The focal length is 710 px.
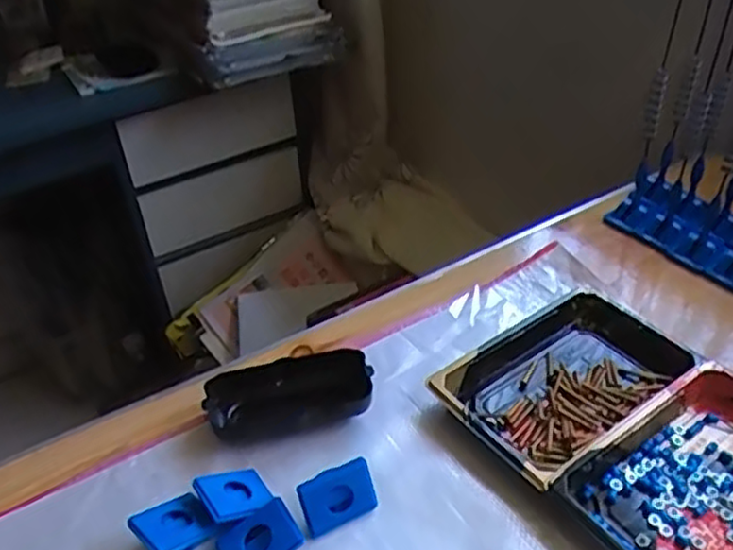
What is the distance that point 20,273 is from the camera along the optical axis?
1.447 metres

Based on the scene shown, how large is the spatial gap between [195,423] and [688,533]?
0.313 metres

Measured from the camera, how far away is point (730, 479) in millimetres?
428

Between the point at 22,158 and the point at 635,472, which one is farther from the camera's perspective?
the point at 22,158

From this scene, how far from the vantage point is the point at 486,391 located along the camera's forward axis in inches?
19.78

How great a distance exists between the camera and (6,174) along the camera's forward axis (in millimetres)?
1027

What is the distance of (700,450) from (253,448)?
28.4 cm

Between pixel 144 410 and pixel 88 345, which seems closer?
pixel 144 410

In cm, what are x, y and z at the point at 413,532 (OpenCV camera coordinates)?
(2.7, 15.0, 41.5)

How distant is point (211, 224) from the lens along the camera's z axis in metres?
1.342

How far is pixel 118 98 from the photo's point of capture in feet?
3.531

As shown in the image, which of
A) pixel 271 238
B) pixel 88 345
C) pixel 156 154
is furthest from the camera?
pixel 88 345

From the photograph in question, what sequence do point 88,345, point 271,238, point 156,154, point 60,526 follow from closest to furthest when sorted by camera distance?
point 60,526 < point 156,154 < point 271,238 < point 88,345

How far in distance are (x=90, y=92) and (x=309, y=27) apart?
1.167 feet

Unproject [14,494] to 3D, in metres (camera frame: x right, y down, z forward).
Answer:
(-0.224, 0.140, 0.452)

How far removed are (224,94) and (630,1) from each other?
696 millimetres

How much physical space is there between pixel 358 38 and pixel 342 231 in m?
0.327

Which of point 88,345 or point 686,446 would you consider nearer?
point 686,446

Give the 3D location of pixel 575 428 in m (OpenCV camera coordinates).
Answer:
(0.136, 0.100, 0.463)

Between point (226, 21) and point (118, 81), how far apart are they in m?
0.187

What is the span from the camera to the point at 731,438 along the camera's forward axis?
0.454 metres

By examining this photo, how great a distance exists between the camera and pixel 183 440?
1.555 ft

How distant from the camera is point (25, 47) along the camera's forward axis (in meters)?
1.186
